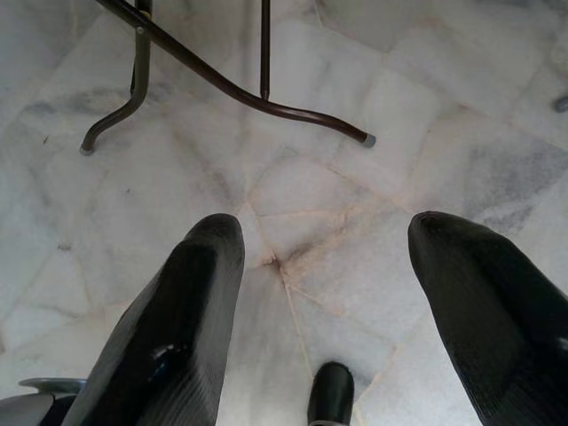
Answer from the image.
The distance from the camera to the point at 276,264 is 688 mm.
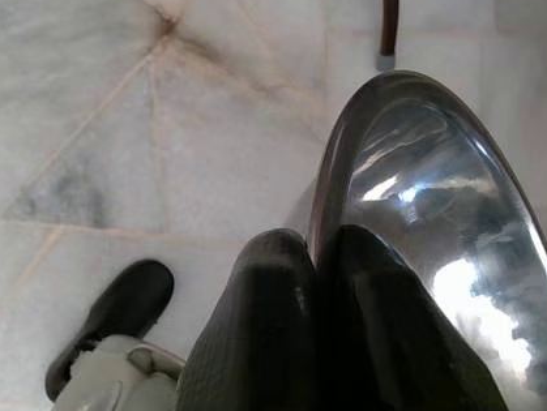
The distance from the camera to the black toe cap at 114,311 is 585 mm.
